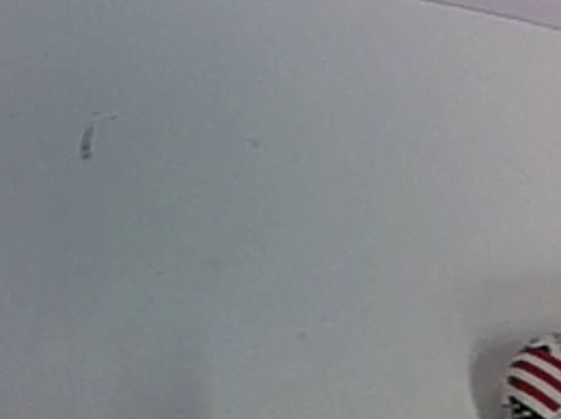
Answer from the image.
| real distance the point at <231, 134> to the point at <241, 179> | 1.2 inches. |
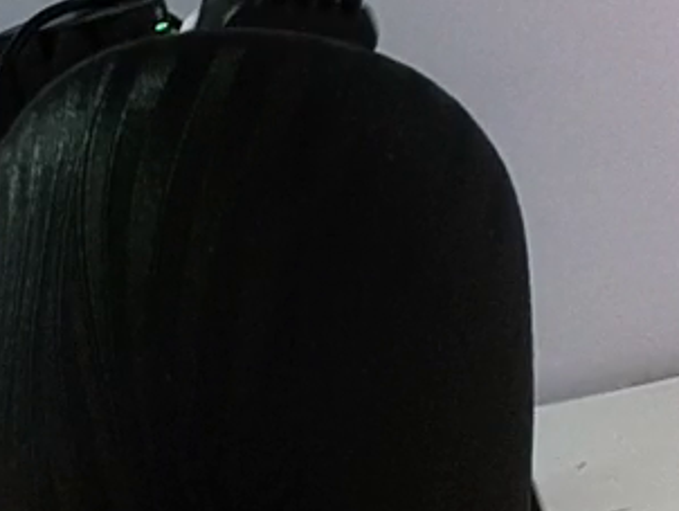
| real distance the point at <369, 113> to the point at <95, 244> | 1.2 inches. |
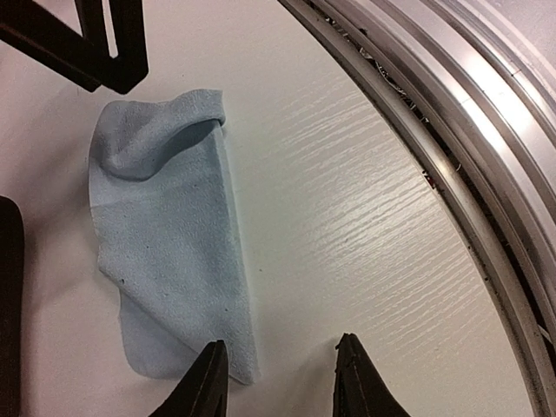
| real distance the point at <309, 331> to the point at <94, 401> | 4.6 inches. |
